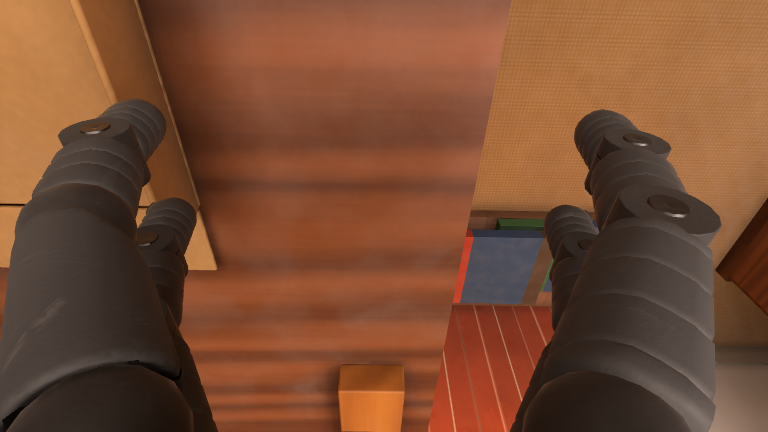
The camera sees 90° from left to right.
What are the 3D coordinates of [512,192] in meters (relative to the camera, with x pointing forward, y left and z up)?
(1.251, -0.419, 0.077)

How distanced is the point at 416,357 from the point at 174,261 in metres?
0.25

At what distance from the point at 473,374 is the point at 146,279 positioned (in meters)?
1.36

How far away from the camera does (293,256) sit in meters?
0.26

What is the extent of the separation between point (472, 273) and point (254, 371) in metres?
1.01

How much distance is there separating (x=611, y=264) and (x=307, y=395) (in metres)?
0.36

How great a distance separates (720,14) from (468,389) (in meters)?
1.23

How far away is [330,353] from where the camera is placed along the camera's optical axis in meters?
0.32

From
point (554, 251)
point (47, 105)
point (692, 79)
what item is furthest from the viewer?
point (692, 79)

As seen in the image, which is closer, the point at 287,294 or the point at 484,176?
the point at 287,294

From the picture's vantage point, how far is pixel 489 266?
1246mm

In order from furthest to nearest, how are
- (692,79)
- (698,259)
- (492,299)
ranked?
(492,299), (692,79), (698,259)

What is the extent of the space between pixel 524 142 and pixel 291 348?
1.02 m

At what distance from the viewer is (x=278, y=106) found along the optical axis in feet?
0.65

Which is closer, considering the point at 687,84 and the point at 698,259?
the point at 698,259

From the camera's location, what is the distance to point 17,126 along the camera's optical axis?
0.655ft

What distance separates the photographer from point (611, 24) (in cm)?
96.0

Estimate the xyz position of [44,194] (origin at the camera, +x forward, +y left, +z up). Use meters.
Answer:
(0.073, 0.064, 0.004)

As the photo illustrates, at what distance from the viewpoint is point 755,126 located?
112.3 cm

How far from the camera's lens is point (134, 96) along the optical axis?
0.518 ft

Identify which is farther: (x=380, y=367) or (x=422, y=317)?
(x=380, y=367)

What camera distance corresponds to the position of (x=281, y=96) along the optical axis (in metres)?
0.20

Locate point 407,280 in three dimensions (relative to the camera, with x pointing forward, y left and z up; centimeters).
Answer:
(27.4, -1.7, -4.6)
